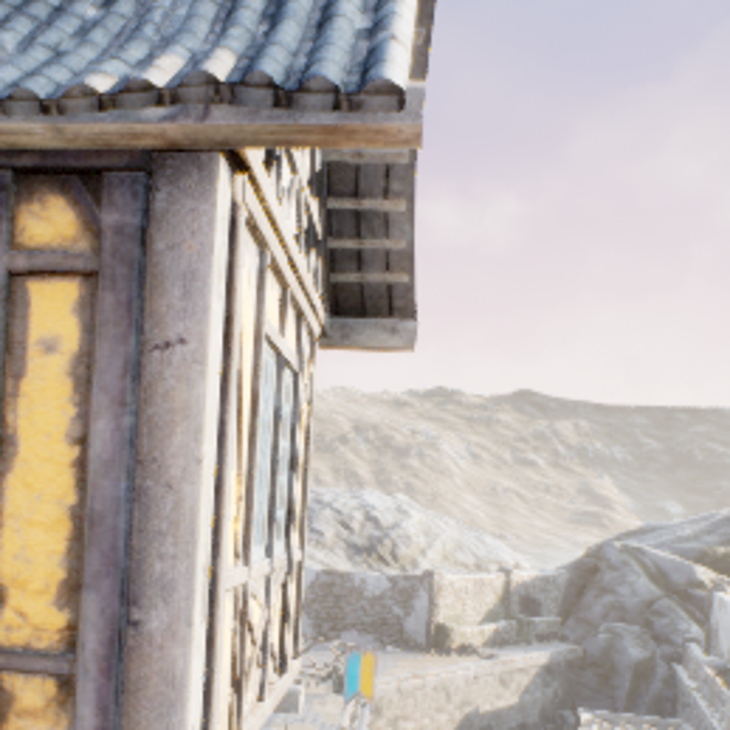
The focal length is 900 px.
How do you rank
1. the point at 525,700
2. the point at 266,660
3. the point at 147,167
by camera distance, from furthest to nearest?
the point at 525,700, the point at 266,660, the point at 147,167

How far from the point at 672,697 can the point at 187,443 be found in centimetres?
3632

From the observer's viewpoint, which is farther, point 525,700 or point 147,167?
point 525,700

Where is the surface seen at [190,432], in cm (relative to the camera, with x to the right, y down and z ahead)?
(-79, 32, 400)

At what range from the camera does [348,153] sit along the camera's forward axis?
7.64 meters

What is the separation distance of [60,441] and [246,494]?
131 cm

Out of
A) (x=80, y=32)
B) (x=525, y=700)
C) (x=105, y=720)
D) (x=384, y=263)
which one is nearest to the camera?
(x=105, y=720)

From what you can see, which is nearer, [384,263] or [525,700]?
[384,263]

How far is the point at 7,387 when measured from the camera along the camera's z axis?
13.2 ft

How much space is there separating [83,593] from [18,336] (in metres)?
1.20

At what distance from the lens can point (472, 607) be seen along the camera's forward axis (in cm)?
3797

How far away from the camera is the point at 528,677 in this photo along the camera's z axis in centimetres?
3474

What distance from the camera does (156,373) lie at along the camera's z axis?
13.3 feet

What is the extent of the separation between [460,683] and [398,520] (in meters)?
16.9

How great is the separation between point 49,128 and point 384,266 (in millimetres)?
4633

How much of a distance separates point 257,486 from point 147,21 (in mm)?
2534

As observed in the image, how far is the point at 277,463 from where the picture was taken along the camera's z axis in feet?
19.3

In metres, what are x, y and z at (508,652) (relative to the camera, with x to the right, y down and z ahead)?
(5.83, 11.89, 36.03)

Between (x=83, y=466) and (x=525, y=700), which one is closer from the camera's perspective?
(x=83, y=466)

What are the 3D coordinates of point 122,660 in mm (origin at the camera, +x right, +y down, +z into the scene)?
(-1091, 1331, 3811)

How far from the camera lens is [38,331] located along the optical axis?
4068mm

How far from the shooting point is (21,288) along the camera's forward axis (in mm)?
4107

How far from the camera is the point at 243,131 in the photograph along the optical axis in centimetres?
381
